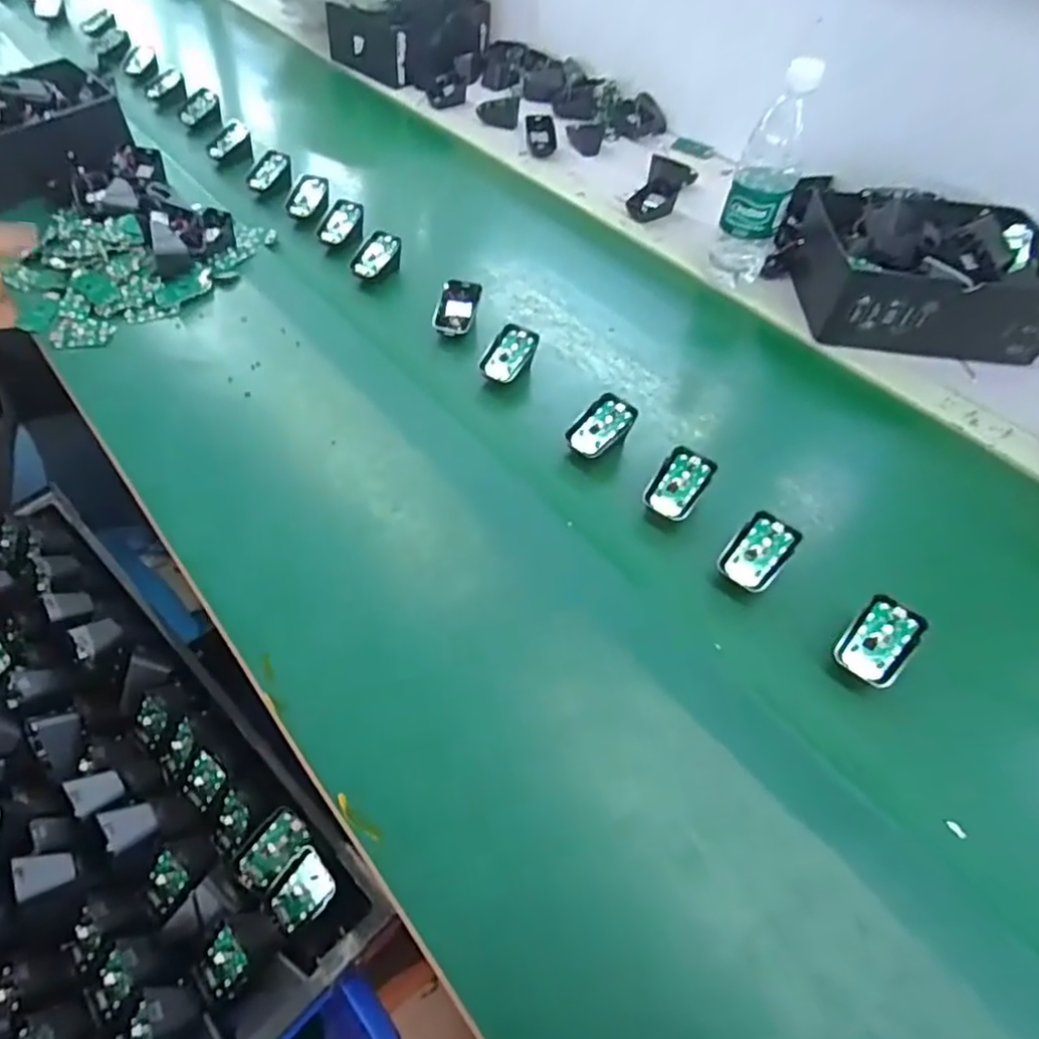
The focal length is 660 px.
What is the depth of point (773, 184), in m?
0.705
